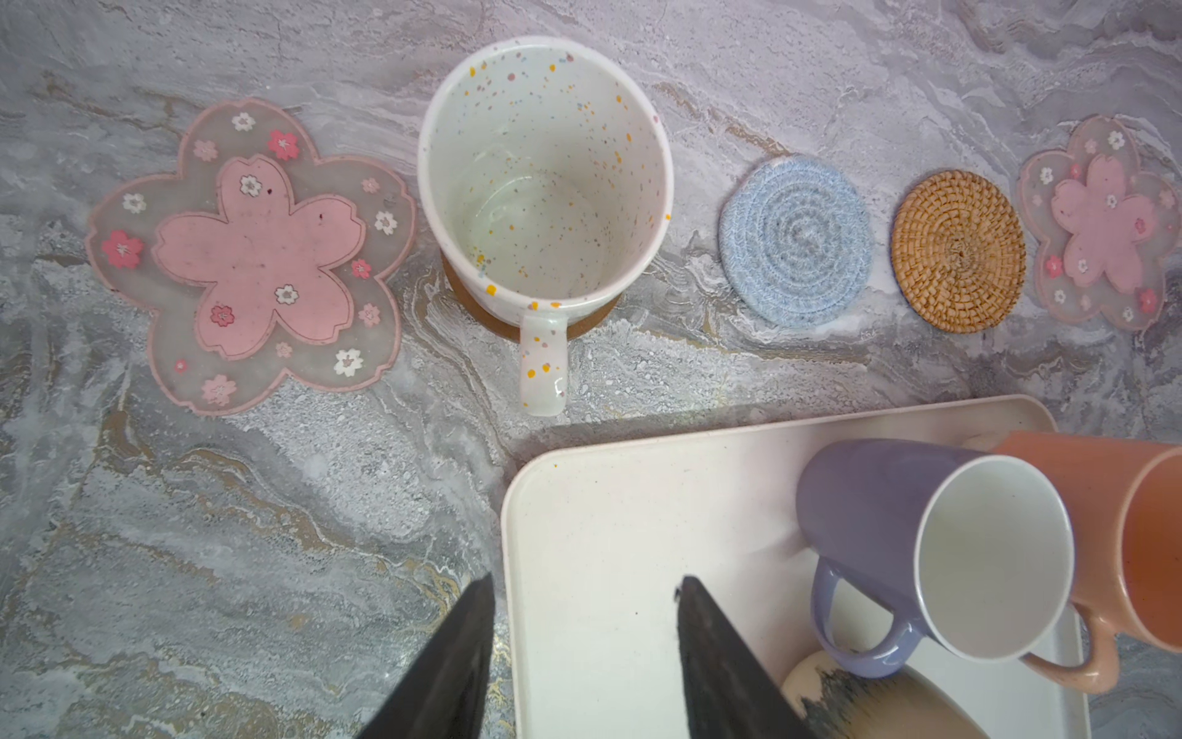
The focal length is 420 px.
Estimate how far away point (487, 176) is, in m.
0.21
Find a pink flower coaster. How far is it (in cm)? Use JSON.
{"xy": [256, 247], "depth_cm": 21.9}
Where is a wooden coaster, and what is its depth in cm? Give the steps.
Pixel: (958, 244)
Edge pixels: (958, 170), (958, 332)
Span in the image = 332 - 170 = 162 px
Actual span ≈ 10.7 cm
Depth = focal length × actual span / span in the image = 420 × 10.7 / 162 = 27.7 cm
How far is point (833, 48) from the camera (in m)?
0.28
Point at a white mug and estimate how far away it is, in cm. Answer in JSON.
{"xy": [543, 145], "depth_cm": 20.3}
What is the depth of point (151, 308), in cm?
21.0
